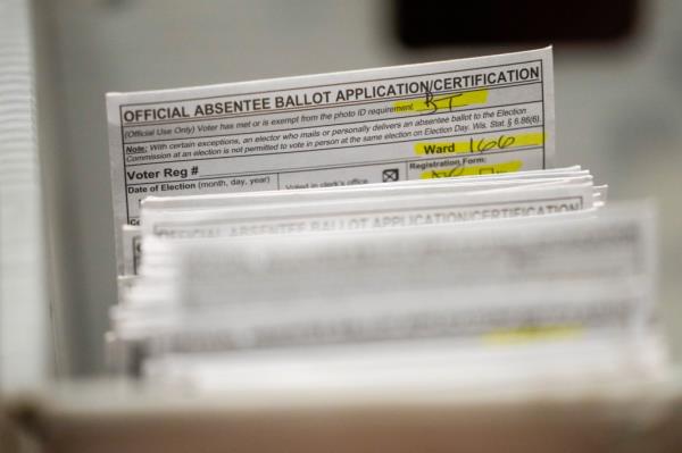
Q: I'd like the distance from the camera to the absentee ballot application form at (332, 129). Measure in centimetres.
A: About 32.4 centimeters.
